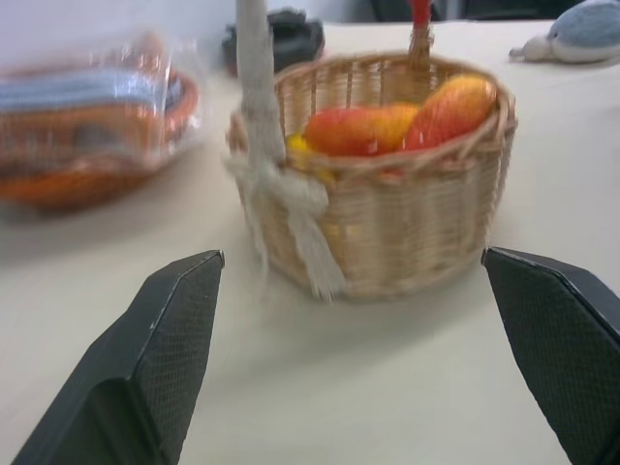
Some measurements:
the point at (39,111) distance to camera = 13 in.
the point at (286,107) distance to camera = 12 in.
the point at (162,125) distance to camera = 14 in.
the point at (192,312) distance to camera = 3 in.
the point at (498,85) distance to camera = 9 in.
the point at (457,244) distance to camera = 9 in.
